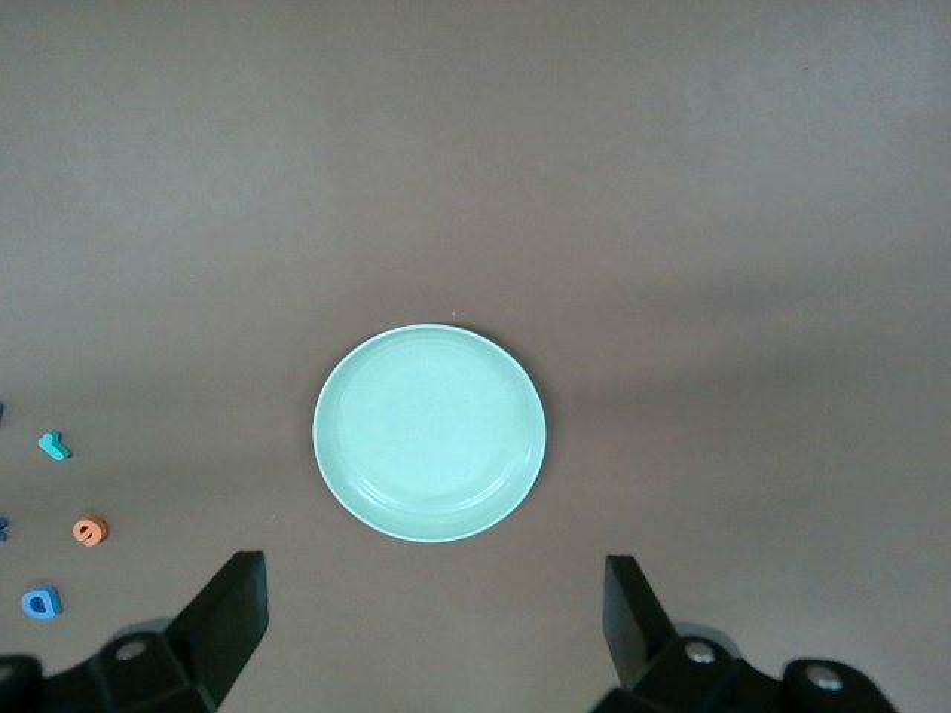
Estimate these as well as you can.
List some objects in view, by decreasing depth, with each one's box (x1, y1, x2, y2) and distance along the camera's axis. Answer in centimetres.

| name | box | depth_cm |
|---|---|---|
| blue plastic letter | [21, 585, 62, 619] | 55.1 |
| turquoise plate | [314, 324, 545, 542] | 50.4 |

